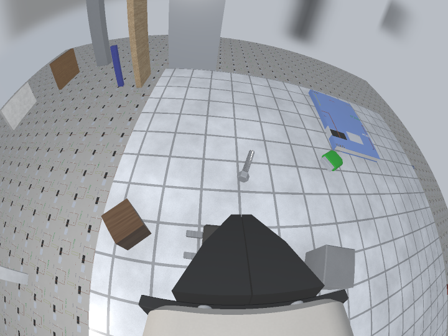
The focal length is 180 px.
[request] Give me the range from the camera to the book near (343, 127). Reply in plain English.
[reply] I'd say 31.8 cm.
[request] What depth does the camera see the spot at pixel (286, 223) at? Reply in plain English.
[reply] Its depth is about 19.8 cm.
[request] Guess how far the bolt near (244, 174) is from the lens. Reply in plain English.
[reply] Roughly 21.4 cm from the viewpoint.
[request] Which is the far one, the plug near (332, 160) or the cube near (125, 225)? Reply in plain English.
[reply] The plug sits farther back.
[request] how much further back is the spot at pixel (77, 308) compared to the block near (333, 265)
Reply in plain English.
[reply] That's about 47.6 cm.
